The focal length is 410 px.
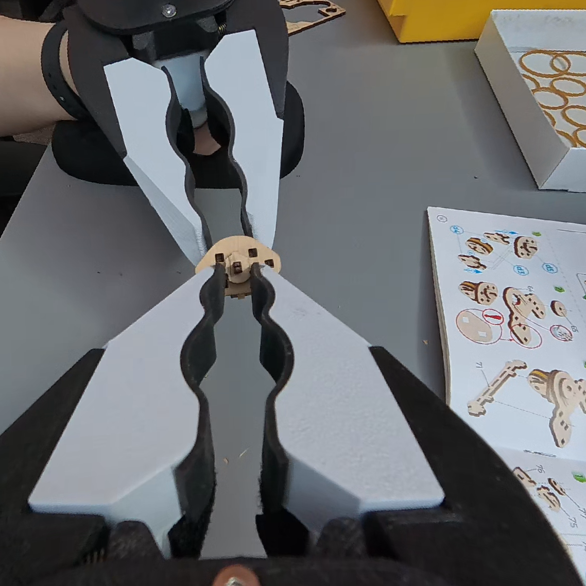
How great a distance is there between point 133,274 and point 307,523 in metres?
0.20

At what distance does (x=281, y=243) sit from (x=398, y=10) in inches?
10.30

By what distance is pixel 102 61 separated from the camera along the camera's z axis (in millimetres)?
167

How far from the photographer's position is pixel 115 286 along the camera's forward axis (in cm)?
23.4

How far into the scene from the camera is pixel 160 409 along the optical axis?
3.01 inches

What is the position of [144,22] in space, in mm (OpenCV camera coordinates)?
(-63, -111, 168)

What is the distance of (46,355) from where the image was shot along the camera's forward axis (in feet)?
0.67

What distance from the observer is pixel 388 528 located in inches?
2.43

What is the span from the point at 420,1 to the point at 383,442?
0.42 meters

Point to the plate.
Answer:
(265,261)

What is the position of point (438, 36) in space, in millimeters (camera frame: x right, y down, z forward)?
(128, -235, 410)

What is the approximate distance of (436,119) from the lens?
0.35 m

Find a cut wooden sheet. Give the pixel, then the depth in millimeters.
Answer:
(306, 1), 447 millimeters

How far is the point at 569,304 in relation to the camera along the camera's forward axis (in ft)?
0.80

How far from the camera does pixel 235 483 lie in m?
0.18
